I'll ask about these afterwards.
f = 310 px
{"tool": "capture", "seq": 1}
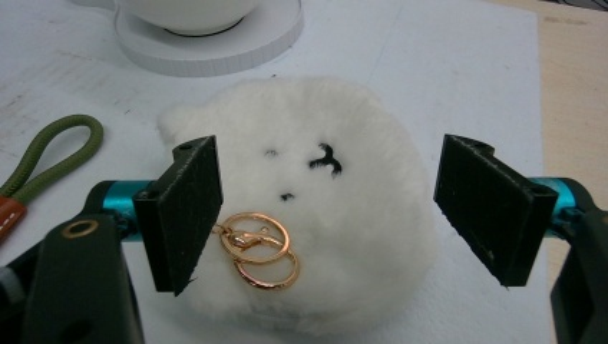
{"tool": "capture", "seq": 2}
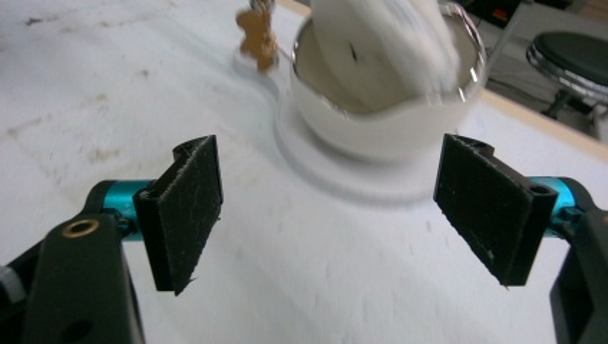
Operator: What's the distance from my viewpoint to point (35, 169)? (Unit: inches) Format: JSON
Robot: {"result_in": 8.6}
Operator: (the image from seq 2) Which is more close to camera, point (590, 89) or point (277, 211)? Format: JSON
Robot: {"result": "point (277, 211)"}
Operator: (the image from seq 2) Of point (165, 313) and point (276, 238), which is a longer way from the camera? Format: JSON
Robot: {"result": "point (276, 238)"}
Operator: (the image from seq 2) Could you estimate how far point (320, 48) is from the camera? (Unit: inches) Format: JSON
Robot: {"result_in": 9.7}
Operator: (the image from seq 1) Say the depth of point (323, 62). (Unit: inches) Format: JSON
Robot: {"result_in": 9.9}
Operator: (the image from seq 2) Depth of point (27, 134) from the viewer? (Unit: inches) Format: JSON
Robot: {"result_in": 9.5}
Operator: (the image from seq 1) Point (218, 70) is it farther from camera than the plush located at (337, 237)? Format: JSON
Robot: {"result": true}
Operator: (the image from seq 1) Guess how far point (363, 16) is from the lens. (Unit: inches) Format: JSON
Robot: {"result_in": 11.7}
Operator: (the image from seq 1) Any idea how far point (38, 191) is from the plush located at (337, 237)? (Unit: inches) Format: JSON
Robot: {"result_in": 6.7}
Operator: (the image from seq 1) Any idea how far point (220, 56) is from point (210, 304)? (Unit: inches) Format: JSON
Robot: {"result_in": 7.0}
